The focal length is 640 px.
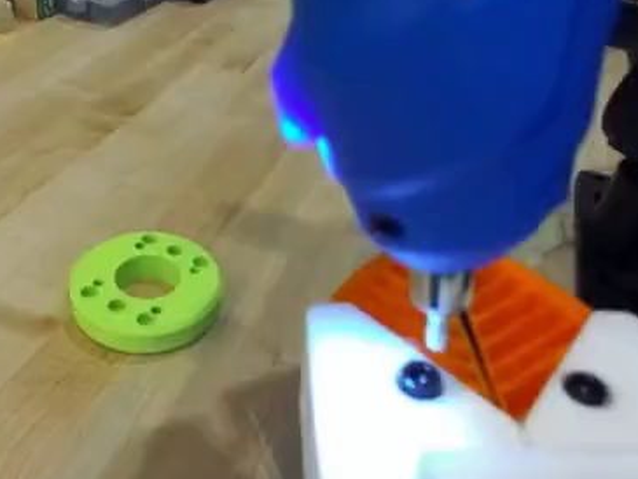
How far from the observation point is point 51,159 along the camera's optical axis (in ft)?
1.569

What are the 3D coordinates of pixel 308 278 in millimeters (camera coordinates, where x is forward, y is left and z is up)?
(421, 7, -26)

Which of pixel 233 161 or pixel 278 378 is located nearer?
pixel 278 378

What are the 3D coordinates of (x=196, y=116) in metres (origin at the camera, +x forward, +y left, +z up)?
(0.563, 0.110, 0.111)

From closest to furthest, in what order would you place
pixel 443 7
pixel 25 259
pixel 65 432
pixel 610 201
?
1. pixel 443 7
2. pixel 65 432
3. pixel 25 259
4. pixel 610 201

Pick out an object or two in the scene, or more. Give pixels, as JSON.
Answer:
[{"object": "screw", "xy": [418, 380]}]

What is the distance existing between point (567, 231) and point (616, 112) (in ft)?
0.346

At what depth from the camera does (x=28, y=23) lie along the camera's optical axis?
66.1cm

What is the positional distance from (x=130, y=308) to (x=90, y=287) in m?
0.030

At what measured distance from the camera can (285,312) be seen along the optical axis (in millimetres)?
393

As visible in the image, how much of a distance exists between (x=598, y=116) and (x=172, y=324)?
21.59 inches

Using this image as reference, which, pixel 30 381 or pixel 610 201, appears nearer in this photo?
pixel 30 381

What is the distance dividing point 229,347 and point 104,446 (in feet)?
0.293

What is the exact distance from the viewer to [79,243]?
41.0 centimetres

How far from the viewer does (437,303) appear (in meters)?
0.135

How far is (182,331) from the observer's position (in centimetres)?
34.8

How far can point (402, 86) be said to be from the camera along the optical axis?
0.254 feet

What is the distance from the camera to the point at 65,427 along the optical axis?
0.307 metres
